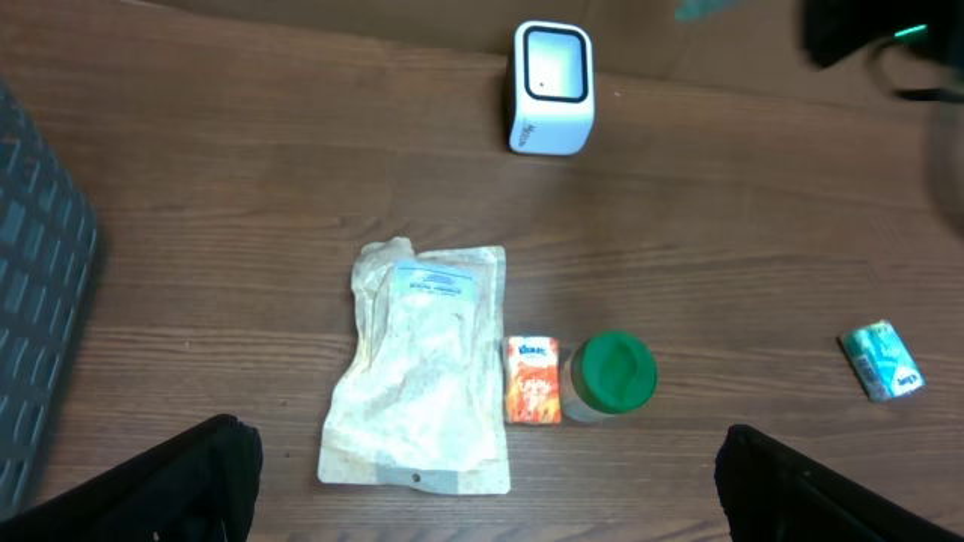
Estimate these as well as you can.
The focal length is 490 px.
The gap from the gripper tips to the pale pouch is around 328 mm.
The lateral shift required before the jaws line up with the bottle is 99 mm to the right.
